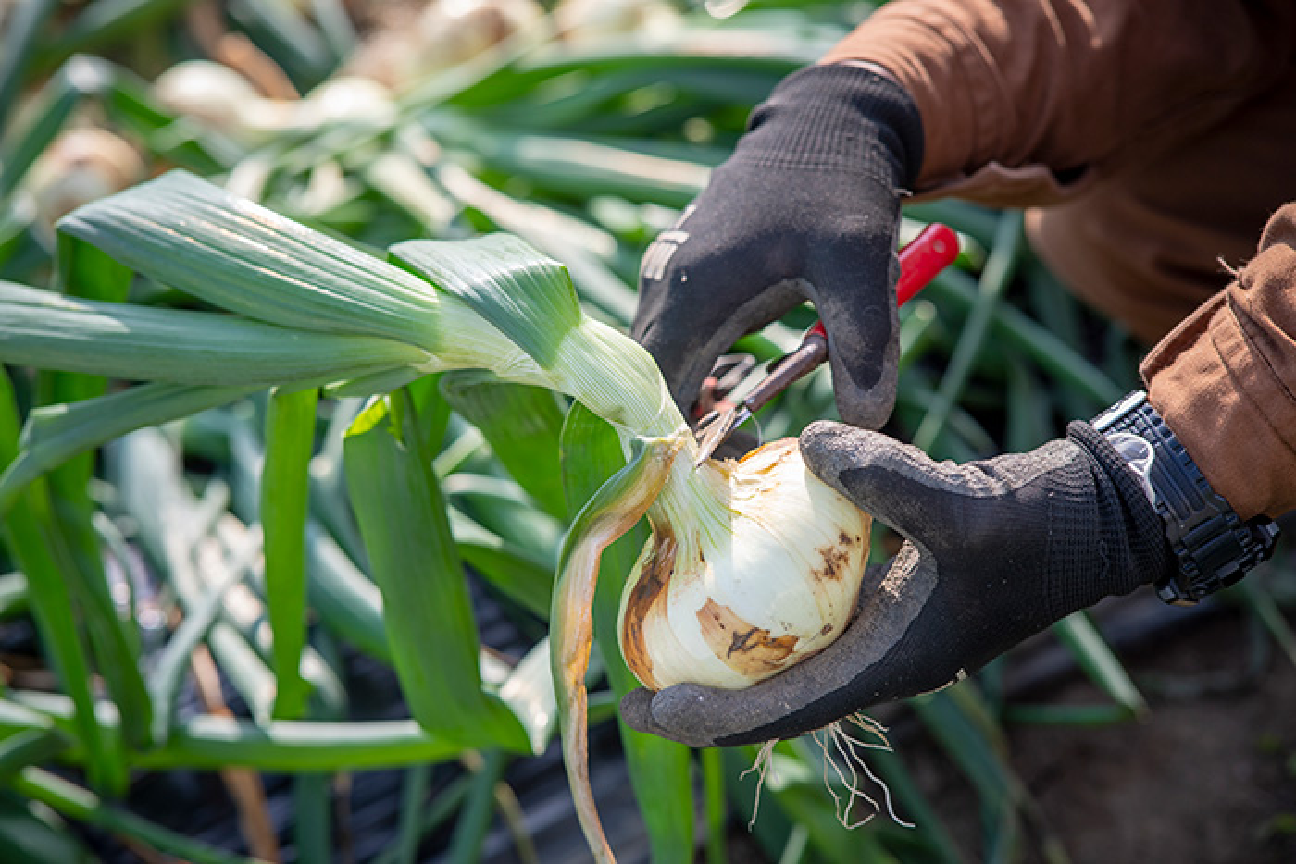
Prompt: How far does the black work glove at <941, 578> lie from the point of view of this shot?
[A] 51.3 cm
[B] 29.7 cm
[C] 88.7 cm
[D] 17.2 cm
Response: A

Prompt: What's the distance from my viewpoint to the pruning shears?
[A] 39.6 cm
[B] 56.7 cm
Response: B

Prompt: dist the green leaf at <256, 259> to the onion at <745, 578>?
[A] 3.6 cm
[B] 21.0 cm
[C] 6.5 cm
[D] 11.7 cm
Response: B

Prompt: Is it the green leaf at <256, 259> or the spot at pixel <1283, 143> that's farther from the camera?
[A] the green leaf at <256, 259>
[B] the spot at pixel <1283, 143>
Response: B

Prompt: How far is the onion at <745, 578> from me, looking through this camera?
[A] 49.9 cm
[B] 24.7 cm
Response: A

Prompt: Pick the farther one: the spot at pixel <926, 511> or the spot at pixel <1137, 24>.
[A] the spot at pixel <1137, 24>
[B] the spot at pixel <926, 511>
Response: A

